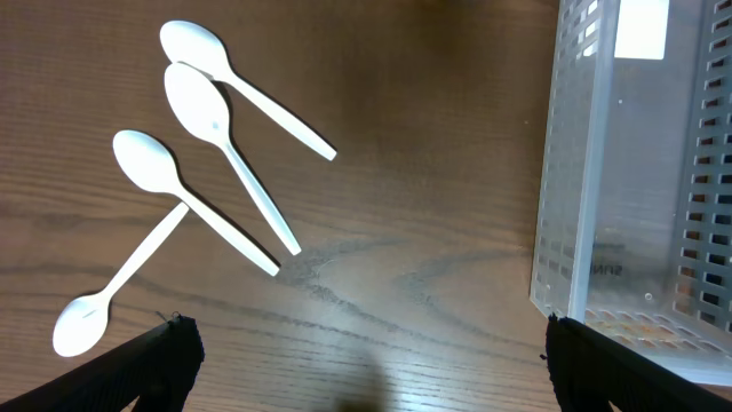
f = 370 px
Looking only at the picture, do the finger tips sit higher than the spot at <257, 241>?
no
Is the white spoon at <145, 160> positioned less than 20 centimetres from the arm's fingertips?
no
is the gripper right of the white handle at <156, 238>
yes
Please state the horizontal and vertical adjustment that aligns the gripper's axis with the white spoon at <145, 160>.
17.5 centimetres left; 2.3 centimetres down
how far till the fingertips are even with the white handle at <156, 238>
about 18.2 centimetres
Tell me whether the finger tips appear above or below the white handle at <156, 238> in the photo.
below
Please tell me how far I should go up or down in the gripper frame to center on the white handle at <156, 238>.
8.0 centimetres down
